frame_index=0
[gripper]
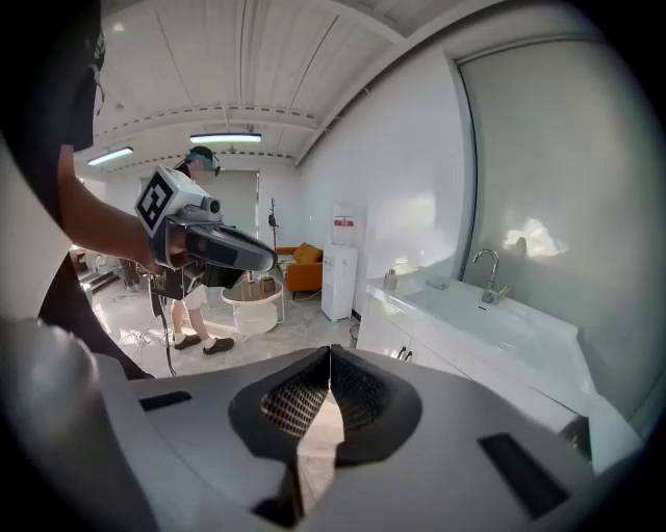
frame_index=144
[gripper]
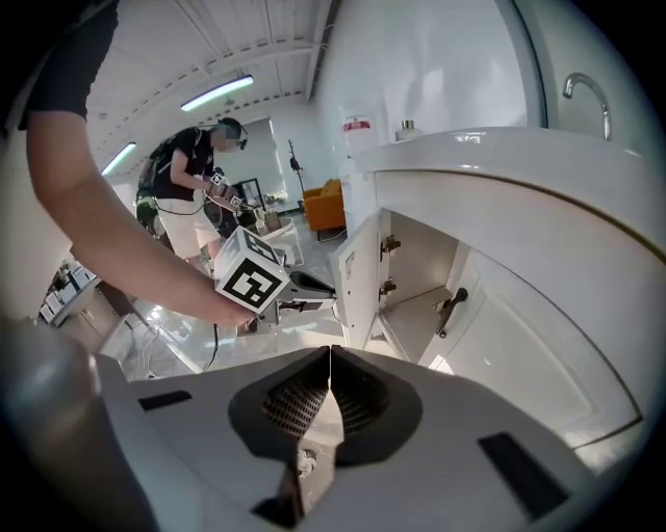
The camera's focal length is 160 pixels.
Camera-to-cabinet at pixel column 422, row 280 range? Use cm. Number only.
62.9

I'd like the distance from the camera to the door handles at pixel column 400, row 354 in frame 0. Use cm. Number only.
62.6

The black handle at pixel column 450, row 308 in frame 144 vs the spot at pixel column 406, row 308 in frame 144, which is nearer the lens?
black handle at pixel column 450, row 308 in frame 144

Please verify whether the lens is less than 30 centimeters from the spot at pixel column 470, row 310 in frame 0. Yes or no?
No.

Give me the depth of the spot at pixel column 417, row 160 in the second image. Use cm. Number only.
18.7

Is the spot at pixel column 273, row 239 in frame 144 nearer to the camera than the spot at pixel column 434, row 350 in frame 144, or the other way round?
spot at pixel column 434, row 350 in frame 144

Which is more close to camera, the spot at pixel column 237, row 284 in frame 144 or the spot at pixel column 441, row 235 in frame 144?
spot at pixel column 237, row 284 in frame 144

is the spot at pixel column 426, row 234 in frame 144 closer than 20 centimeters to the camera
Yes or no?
No.

